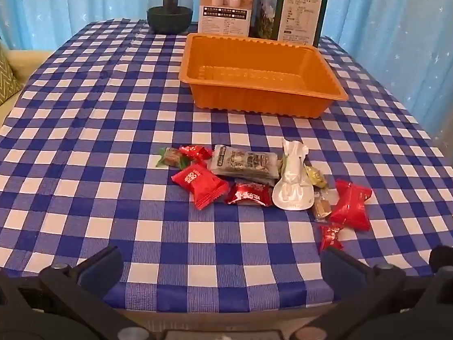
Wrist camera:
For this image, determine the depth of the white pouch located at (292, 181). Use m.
0.365 m
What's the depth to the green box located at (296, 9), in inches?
24.3 in
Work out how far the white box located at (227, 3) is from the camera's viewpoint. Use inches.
26.7 in
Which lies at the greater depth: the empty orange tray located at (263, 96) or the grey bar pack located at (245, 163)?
the empty orange tray
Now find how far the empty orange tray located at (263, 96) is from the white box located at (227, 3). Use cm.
37.8 cm
